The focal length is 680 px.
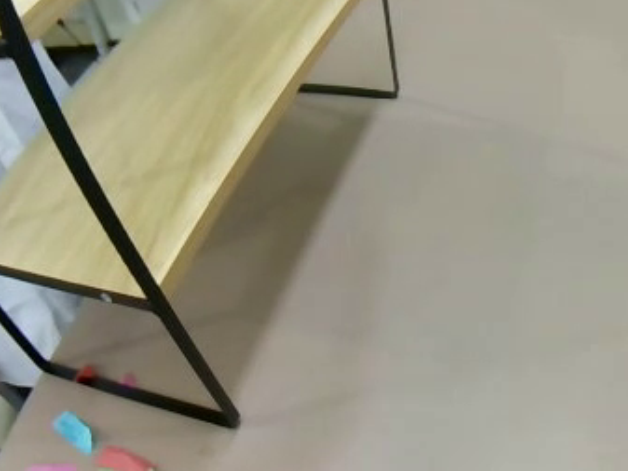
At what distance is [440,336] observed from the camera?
0.508 metres

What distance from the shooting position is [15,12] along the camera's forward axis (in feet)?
0.808

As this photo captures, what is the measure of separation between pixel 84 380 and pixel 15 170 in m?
0.182

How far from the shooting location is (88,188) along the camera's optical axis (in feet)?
1.033

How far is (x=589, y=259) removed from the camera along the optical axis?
527 mm

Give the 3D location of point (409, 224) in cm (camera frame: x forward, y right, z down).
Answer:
(59.2, 8.3, -1.0)

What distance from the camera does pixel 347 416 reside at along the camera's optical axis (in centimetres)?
48.0

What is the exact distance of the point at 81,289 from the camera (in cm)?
39.9

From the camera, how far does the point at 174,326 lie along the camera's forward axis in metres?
0.394

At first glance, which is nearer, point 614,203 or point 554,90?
point 614,203

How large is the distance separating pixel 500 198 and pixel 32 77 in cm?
43.4

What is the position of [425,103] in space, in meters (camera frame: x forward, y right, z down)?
(0.703, 0.115, -0.141)

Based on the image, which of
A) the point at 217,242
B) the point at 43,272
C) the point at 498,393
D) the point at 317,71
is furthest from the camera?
the point at 317,71

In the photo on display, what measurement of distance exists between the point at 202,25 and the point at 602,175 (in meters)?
0.388

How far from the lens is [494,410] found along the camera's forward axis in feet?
1.500

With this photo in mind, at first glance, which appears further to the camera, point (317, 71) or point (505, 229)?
point (317, 71)

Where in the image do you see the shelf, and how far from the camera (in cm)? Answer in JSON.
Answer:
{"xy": [138, 108], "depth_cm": 50.8}

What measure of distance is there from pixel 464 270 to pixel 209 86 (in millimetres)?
252
